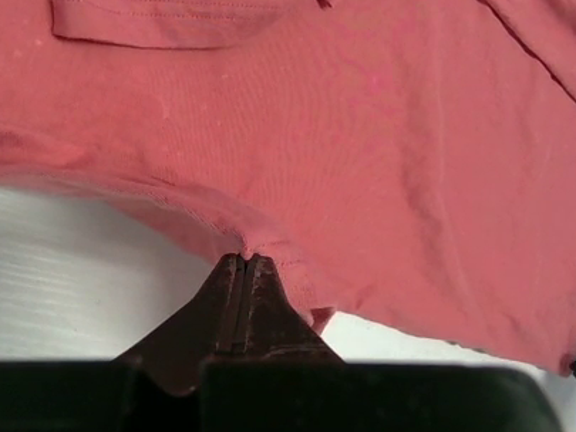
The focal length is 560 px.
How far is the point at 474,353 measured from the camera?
1.514ft

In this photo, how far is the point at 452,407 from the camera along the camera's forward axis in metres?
0.03

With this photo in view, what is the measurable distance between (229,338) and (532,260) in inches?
17.20

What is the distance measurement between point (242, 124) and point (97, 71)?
0.252 feet

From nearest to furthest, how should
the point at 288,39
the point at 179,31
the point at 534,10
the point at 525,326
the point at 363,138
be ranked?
1. the point at 179,31
2. the point at 288,39
3. the point at 363,138
4. the point at 534,10
5. the point at 525,326

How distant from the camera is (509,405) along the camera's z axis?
0.111 feet

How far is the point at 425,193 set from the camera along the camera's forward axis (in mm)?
366

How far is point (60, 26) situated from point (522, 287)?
406 millimetres

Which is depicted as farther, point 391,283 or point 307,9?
point 391,283

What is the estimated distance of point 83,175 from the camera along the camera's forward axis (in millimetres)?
230

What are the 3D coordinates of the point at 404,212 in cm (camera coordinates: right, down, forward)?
(7.5, -0.2, 36.6)

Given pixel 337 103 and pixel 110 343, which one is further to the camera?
pixel 337 103

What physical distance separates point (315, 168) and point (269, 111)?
0.04m

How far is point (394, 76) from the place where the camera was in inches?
13.06

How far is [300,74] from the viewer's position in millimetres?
294

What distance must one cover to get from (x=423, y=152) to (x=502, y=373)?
0.34 meters

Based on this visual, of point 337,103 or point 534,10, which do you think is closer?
point 337,103

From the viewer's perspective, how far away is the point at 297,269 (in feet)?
1.03

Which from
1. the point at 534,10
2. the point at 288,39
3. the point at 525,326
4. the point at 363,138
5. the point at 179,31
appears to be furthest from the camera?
the point at 525,326

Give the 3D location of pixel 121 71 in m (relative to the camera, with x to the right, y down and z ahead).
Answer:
(-0.073, -0.063, 0.240)

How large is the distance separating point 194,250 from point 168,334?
7.73 inches

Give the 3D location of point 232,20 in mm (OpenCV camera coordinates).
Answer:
(-25, -89, 250)

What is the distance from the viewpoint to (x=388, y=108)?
336 mm
